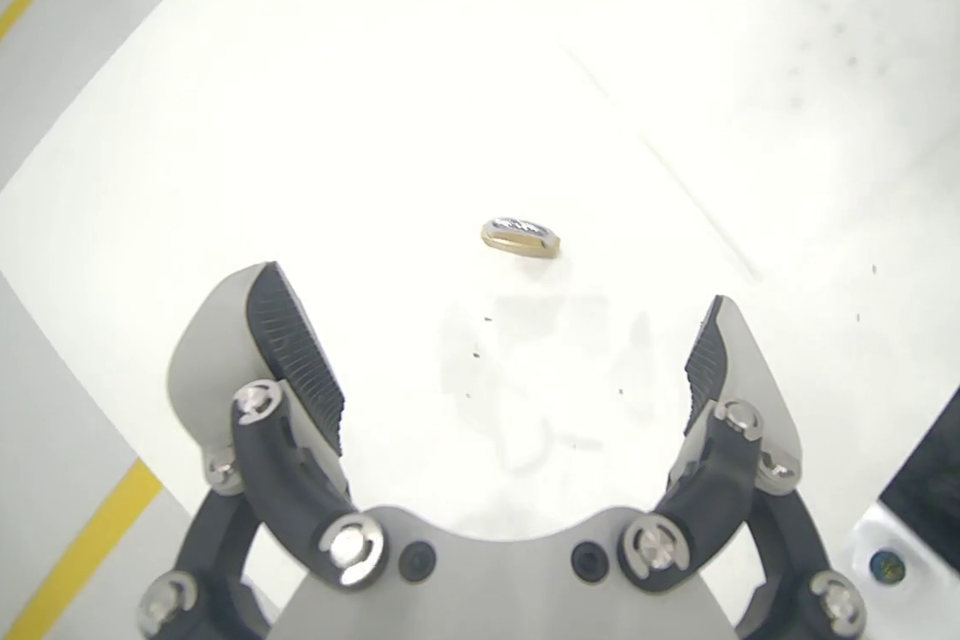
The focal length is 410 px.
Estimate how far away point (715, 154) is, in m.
0.259
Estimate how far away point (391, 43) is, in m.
0.274
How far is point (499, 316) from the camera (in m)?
0.259
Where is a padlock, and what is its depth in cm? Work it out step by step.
Pixel: (520, 238)
Edge pixels: (481, 229), (559, 245)
Span in pixels = √((559 - 481)² + (245 - 229)²) = 80 px
Real span ≈ 4.5 cm
Distance = focal length · real span / span in pixels = 410 · 4.5 / 80 = 23.1 cm
